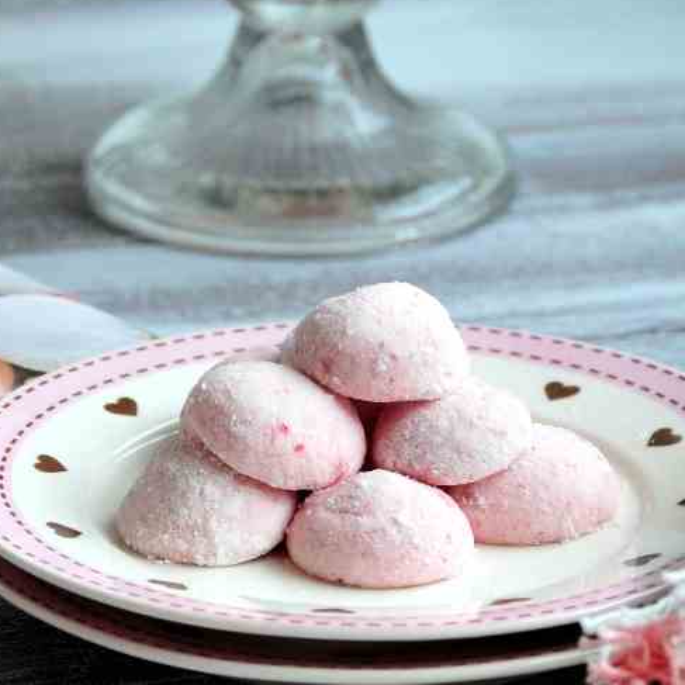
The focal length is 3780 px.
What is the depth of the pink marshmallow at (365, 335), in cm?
79.4
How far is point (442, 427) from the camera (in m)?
0.791
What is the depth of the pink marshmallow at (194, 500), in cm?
78.5
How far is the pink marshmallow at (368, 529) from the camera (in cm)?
77.5
